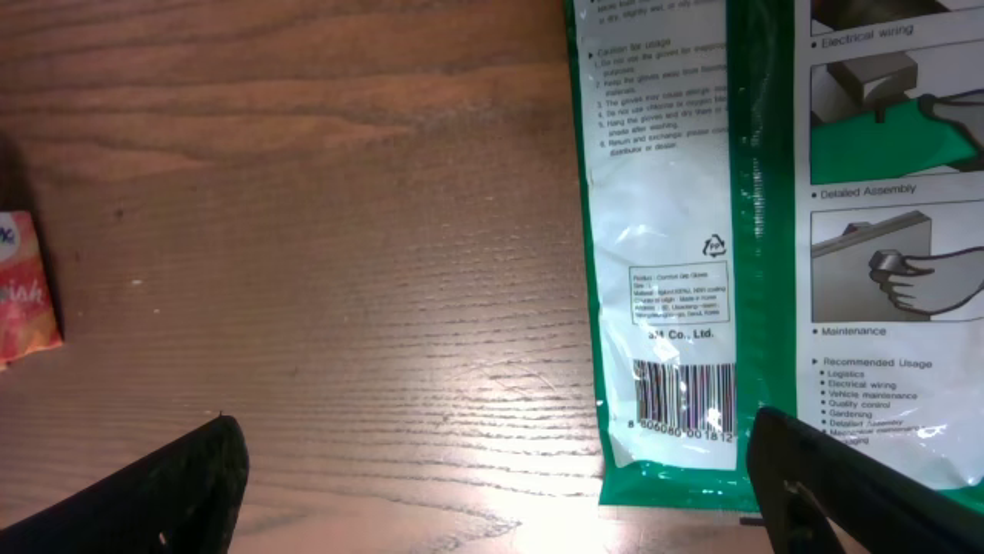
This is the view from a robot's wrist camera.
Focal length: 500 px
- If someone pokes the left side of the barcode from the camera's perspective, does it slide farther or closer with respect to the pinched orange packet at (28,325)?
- Farther.
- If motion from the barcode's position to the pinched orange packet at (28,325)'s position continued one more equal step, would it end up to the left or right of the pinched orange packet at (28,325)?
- Left.
